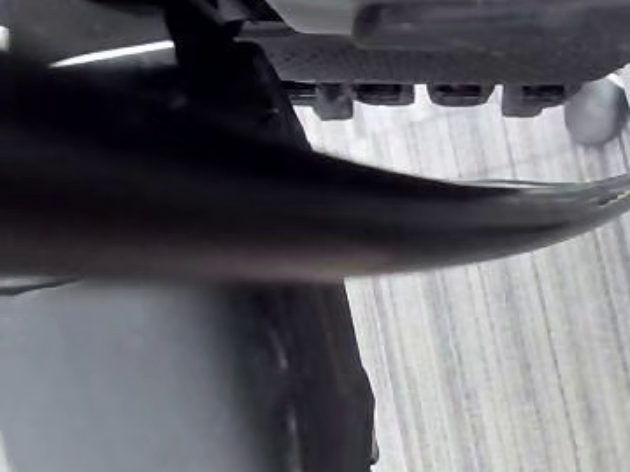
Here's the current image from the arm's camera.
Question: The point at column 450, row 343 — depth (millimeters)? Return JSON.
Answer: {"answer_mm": 617}

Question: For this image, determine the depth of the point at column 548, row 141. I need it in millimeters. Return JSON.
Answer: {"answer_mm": 558}

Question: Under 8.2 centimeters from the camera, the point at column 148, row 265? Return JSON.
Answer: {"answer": true}

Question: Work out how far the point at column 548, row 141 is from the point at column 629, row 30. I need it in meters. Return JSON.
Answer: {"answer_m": 0.549}

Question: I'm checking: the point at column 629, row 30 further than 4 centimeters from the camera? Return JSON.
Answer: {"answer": true}

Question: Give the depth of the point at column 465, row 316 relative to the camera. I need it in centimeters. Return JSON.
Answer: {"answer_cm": 60.8}

